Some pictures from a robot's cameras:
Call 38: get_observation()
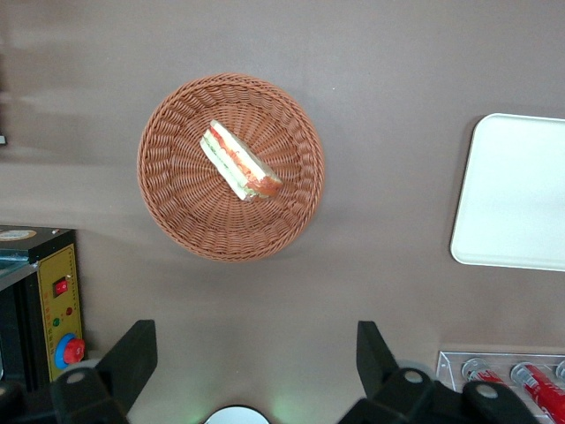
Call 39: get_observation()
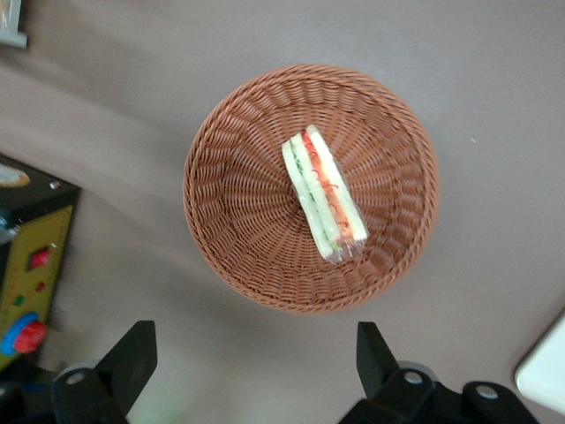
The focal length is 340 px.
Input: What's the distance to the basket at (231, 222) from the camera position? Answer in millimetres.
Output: The basket at (231, 222) sits 456 millimeters from the camera.
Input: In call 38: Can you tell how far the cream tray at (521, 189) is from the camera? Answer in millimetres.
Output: From the look of it, the cream tray at (521, 189) is 597 millimeters from the camera.
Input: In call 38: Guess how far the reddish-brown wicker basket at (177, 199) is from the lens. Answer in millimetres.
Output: From the lens, the reddish-brown wicker basket at (177, 199) is about 587 millimeters away.
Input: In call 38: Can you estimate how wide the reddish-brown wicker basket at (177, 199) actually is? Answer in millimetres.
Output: The physical width of the reddish-brown wicker basket at (177, 199) comes out to 293 millimeters.
